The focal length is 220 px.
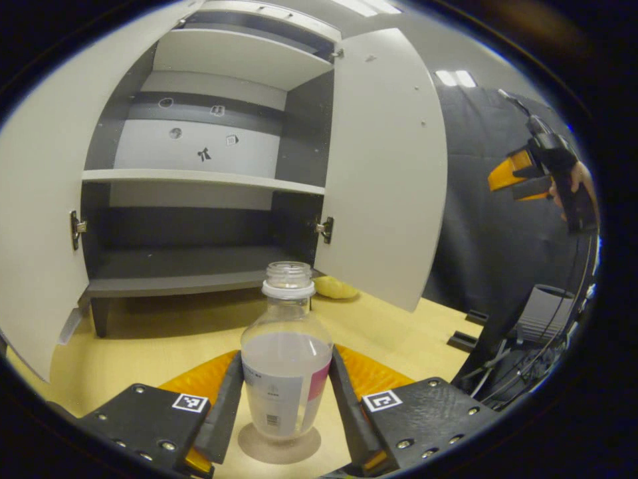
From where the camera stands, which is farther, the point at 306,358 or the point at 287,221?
the point at 287,221

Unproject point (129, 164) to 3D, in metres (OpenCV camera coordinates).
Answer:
(-0.492, -0.240, 0.366)

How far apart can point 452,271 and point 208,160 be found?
1070 mm

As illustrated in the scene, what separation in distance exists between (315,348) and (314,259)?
15.47 inches

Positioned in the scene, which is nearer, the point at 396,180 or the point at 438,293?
the point at 396,180

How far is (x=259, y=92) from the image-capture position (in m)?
0.553

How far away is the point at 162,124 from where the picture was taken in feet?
1.279

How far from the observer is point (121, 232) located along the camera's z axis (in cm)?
37.8

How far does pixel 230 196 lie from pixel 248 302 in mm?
347

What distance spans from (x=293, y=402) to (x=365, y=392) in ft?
0.169

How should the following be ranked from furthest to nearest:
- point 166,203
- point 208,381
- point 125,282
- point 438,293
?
point 438,293 > point 166,203 > point 125,282 > point 208,381

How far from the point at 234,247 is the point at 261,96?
599mm

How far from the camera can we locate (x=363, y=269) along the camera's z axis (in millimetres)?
385

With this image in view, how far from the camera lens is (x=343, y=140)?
1.379 ft

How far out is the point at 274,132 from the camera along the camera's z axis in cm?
63.2

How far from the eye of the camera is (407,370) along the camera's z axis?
0.313m

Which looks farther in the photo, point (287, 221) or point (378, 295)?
point (287, 221)

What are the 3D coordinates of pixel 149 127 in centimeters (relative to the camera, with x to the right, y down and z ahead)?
(-44.4, -36.7, 36.8)

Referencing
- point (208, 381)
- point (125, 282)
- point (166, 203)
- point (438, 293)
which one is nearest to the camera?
point (208, 381)

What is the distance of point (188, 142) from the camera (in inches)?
18.26

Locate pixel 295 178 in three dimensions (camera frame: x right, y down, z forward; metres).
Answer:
(-0.064, -0.201, 0.591)

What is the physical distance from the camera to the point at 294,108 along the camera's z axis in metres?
0.588

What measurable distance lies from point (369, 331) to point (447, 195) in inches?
31.00
